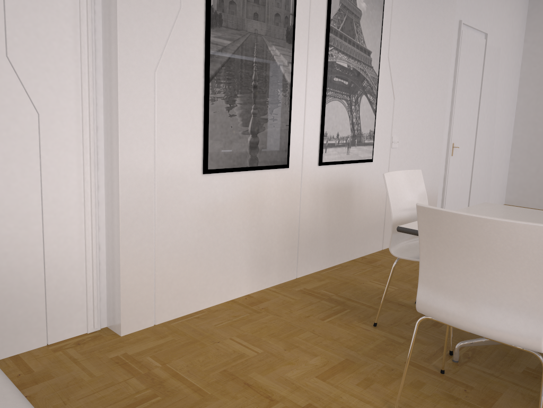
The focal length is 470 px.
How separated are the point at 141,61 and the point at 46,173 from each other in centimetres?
75

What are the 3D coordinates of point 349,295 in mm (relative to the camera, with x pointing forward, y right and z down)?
(3369, 561, 726)

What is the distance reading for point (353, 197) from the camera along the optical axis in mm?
4118

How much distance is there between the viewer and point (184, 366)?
233cm

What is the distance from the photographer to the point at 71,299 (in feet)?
8.37

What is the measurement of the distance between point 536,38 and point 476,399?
674 cm

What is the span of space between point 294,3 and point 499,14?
4475 mm

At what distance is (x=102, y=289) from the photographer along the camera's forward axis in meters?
2.68

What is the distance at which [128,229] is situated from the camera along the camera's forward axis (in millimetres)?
2559

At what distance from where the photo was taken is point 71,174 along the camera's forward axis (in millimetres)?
2458

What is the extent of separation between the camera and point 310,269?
12.5 feet

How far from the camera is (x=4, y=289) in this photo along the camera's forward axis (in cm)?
230

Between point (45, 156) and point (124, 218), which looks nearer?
point (45, 156)

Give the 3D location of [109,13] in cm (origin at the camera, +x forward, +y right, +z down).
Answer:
(240, -83, -92)

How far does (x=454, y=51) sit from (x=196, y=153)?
159 inches

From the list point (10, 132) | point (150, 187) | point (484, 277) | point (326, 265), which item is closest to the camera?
point (484, 277)

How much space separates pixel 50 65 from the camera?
2307 mm

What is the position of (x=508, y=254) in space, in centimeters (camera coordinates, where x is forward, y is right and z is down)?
(162, 82, 21)

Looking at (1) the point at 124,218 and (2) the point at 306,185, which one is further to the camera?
(2) the point at 306,185

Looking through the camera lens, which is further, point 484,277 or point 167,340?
point 167,340

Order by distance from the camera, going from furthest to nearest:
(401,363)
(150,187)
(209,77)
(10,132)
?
(209,77)
(150,187)
(401,363)
(10,132)

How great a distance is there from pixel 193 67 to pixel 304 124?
1.07 meters

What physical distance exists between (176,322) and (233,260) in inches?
22.5
